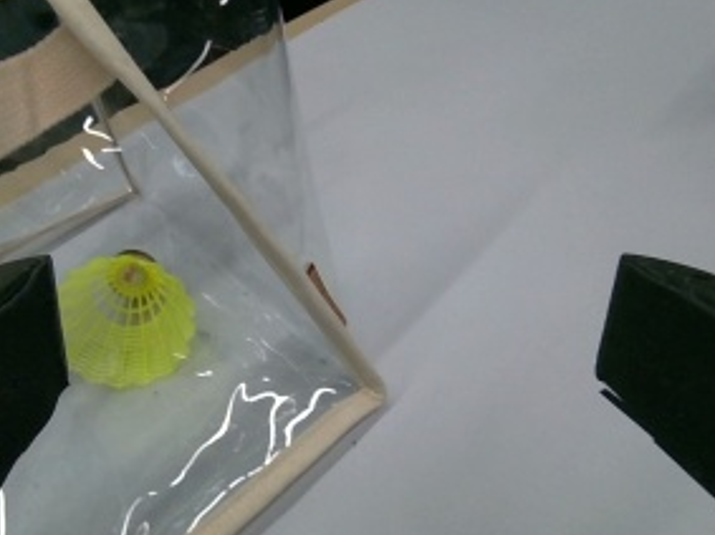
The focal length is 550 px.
**Question:** Checking: how far is the spot at (x=168, y=195) from my camera right now? A rough figure will do.
**Answer:** The z-distance from the camera to the spot at (x=168, y=195) is 359 mm.

**Question:** Compute the depth of the spot at (x=582, y=228) in camera coordinates. A rough figure will do.
**Answer:** The spot at (x=582, y=228) lies at roughly 295 mm from the camera.

**Question:** Are the camera and the spot at (x=309, y=500) more than 350 mm apart? Write 1 for yes and 0 for no.
**Answer:** 0

**Question:** Is the distance from the camera to the spot at (x=347, y=389) smaller than the distance from the camera to the spot at (x=77, y=238)? Write 1 for yes and 0 for no.
**Answer:** 1

